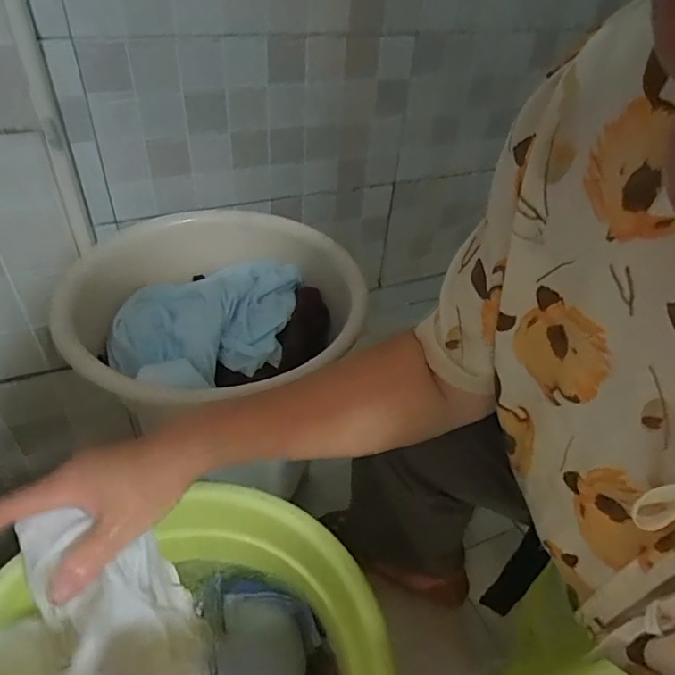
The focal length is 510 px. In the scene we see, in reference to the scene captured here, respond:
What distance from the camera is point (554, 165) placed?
0.264 m

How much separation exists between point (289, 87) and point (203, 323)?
0.572 metres

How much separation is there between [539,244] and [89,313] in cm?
50.4

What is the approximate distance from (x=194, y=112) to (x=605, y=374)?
2.739ft

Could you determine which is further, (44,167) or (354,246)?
(354,246)

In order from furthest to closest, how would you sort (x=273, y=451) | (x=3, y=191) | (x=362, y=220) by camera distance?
(x=362, y=220) > (x=3, y=191) > (x=273, y=451)

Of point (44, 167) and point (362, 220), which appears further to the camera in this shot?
point (362, 220)

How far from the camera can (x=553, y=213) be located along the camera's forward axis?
272 mm

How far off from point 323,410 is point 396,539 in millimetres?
349

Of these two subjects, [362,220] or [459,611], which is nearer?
[459,611]

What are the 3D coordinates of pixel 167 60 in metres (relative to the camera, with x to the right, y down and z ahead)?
(-0.277, -0.452, 0.831)

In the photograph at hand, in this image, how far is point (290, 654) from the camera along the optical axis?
50.0cm

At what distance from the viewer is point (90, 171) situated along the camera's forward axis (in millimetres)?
862

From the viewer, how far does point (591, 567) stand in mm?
307

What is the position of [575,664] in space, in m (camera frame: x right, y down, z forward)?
(0.255, 0.351, 0.546)

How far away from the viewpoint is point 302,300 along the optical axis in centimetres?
58.5

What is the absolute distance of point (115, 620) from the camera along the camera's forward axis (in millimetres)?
370

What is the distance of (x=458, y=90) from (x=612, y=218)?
3.259 ft

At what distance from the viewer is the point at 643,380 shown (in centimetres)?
25.6

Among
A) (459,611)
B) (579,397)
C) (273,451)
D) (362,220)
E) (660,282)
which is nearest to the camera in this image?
(660,282)

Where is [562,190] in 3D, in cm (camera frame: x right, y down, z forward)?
(11.7, -7.6, 26.5)

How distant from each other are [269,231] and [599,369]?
446 mm

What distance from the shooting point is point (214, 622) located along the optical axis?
53.2 cm
